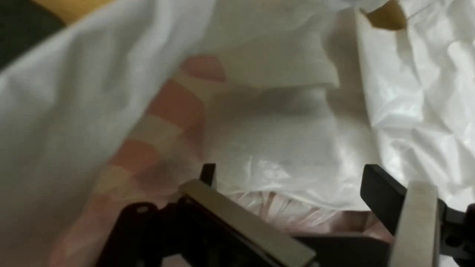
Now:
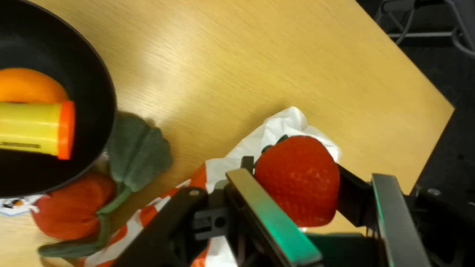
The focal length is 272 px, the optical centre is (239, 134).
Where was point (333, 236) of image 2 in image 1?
on the gripper
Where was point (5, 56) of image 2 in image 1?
out of view
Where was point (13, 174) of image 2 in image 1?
out of view
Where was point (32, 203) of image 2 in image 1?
out of view
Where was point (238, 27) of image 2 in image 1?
out of view
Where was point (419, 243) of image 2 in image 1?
on the gripper
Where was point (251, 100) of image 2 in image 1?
out of view
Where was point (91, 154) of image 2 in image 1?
out of view
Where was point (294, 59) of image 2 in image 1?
out of view
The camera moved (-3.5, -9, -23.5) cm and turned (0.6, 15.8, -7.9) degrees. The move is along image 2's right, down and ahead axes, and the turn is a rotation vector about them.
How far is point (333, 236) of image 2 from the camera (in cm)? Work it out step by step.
Match in image 1: it moves with the camera, so can't triangulate
Estimated depth ≈ 9.5 cm
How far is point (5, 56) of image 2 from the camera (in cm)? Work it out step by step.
Match in image 1: out of view, so can't triangulate
Estimated depth ≈ 26.0 cm
